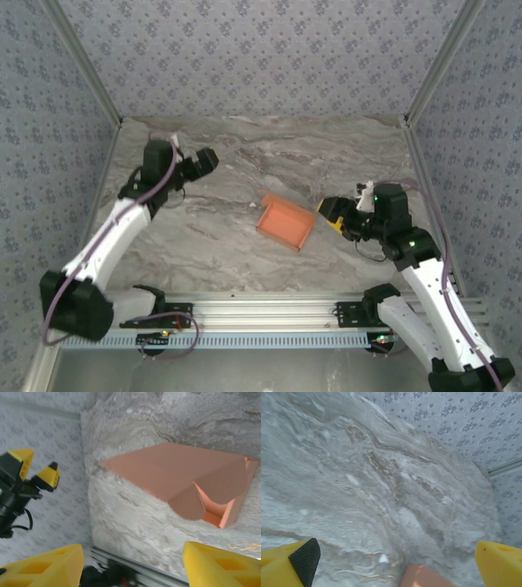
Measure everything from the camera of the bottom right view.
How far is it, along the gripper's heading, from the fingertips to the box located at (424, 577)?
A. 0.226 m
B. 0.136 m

B. 0.136 m

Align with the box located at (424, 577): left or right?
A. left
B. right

B. right

